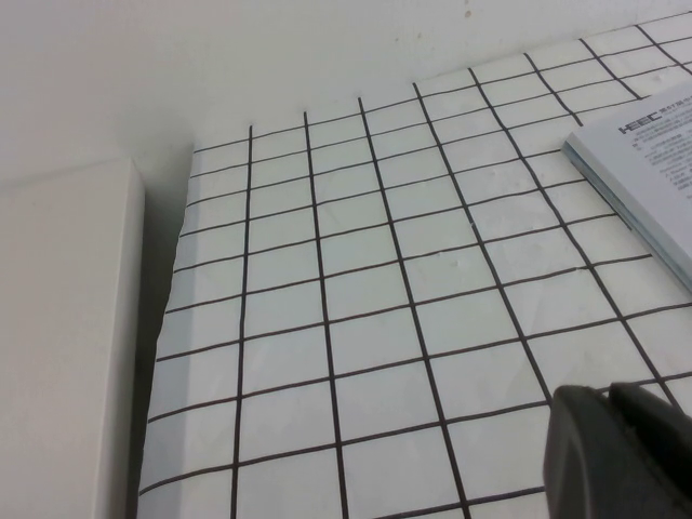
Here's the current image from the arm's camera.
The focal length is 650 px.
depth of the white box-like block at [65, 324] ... 40 centimeters
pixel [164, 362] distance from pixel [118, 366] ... 3 centimeters
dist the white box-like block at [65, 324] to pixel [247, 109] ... 24 centimeters
